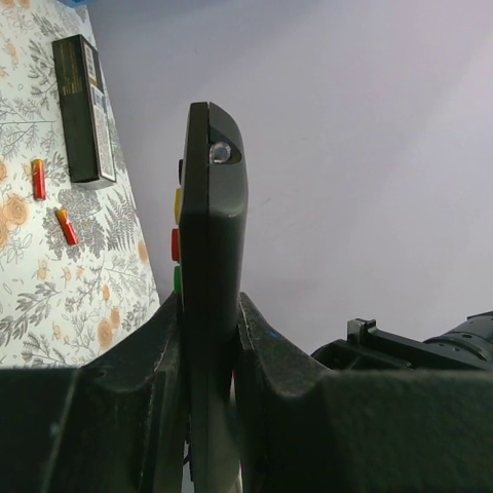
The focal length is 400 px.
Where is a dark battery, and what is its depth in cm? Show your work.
Position in the image: (83, 105)
Edge pixels: (75, 36), (96, 188)
Size in the image = √((96 − 75)² + (188 − 36)²) = 153 px
Actual size ≈ 19.1 cm
Distance = focal length × actual size ÷ size in the image = 400 × 19.1 ÷ 153 = 49.9 cm
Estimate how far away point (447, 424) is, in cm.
3.1
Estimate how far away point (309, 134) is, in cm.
68.7
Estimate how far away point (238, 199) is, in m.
0.076
